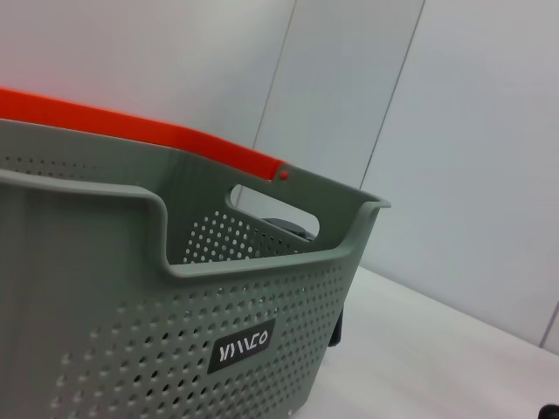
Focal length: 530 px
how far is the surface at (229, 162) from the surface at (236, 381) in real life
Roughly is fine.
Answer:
0.27m
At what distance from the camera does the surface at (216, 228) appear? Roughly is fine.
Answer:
0.54m
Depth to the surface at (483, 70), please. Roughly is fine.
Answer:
0.89m
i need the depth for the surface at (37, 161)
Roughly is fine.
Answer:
0.44m
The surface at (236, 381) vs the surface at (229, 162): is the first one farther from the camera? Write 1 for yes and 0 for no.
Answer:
0
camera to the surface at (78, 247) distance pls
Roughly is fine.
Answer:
0.20m
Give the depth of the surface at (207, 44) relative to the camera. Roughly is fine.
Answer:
0.57m
